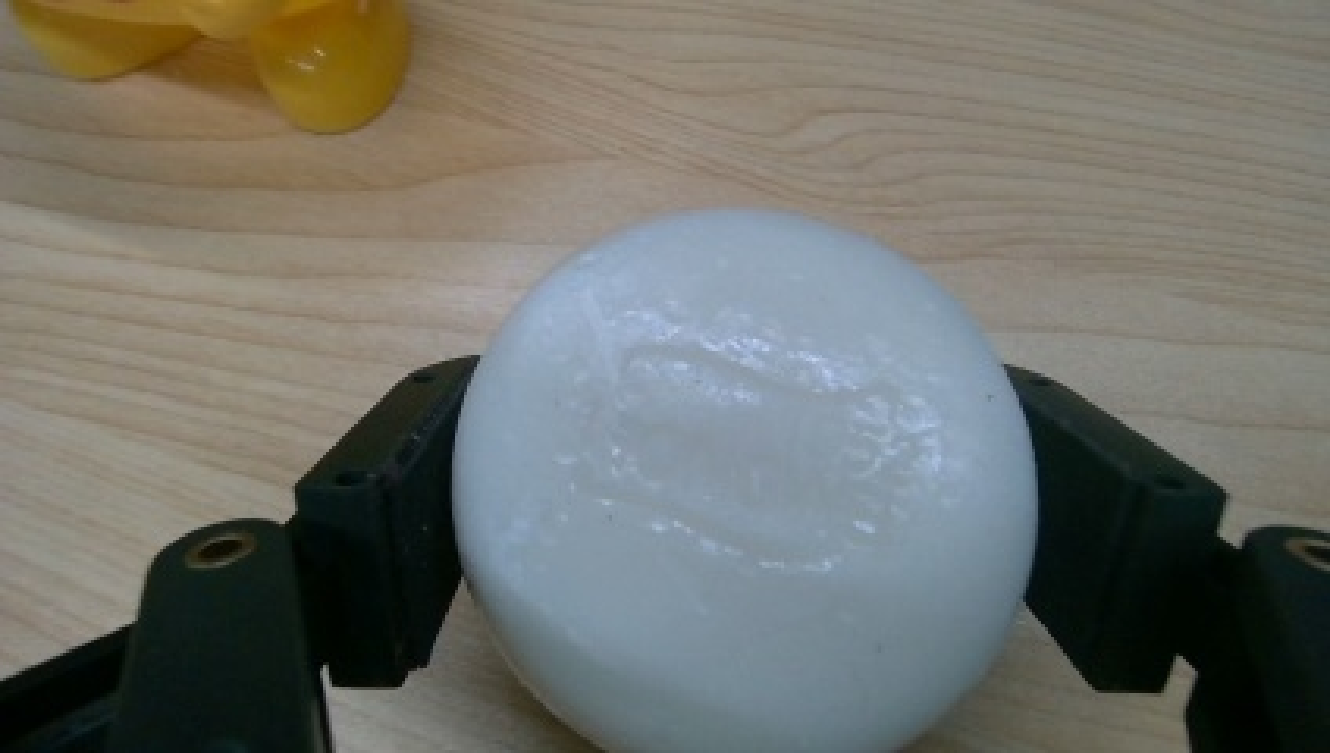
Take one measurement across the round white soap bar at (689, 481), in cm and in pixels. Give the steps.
Physical size ≈ 6.1 cm
Opposite edges: (456, 481), (1033, 481)
Size in the image = 1033 − 456 = 577 px
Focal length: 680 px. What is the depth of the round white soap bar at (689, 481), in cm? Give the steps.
Depth = focal length × physical size / size in the image = 680 × 6.1 / 577 = 7.2 cm
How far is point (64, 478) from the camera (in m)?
0.121
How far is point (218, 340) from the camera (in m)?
0.130
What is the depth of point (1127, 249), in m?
0.135
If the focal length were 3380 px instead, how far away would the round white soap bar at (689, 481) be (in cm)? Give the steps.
Depth = focal length × physical size / size in the image = 3380 × 6.1 / 577 = 35.7 cm
